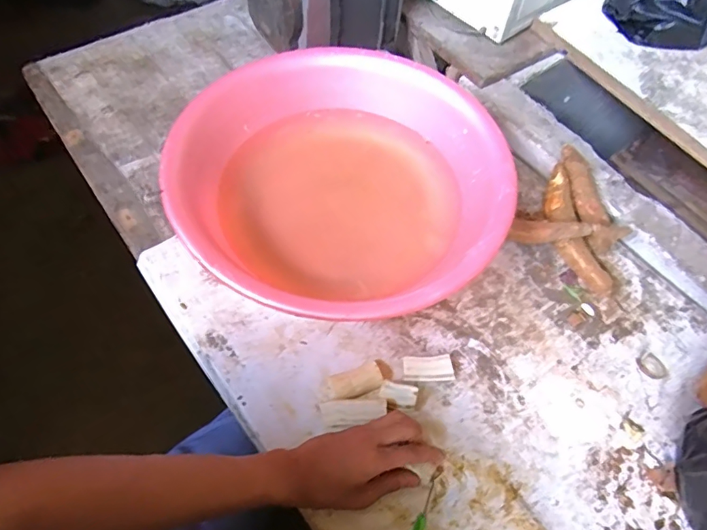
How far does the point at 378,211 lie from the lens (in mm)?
664

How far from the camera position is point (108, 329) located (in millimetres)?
1267

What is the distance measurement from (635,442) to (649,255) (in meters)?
0.27

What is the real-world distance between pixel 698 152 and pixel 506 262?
36.5cm

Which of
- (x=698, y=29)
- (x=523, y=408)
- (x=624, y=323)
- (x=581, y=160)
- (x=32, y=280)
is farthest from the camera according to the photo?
(x=32, y=280)

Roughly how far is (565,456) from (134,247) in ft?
1.91

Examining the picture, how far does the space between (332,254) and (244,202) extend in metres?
0.14

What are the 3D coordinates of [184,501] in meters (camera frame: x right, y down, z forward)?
(-0.128, 0.180, 0.363)

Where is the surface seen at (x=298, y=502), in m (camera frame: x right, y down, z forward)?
(-0.051, 0.220, 0.443)

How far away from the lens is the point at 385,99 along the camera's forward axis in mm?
711

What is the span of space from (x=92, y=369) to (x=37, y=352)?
15.0 centimetres

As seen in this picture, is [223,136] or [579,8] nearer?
[223,136]

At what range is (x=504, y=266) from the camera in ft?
2.13

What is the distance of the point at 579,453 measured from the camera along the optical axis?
527 mm

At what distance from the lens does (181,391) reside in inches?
49.93

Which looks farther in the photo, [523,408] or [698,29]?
[698,29]

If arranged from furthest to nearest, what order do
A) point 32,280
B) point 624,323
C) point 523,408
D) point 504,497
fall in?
1. point 32,280
2. point 624,323
3. point 523,408
4. point 504,497

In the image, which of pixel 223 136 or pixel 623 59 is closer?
pixel 223 136

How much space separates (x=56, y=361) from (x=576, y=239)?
122.6 cm

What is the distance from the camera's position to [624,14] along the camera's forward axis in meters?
0.81

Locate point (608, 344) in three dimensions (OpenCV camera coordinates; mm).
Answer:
(319, 99, 598)

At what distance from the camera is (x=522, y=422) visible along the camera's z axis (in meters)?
0.54

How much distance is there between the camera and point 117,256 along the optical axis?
4.468ft
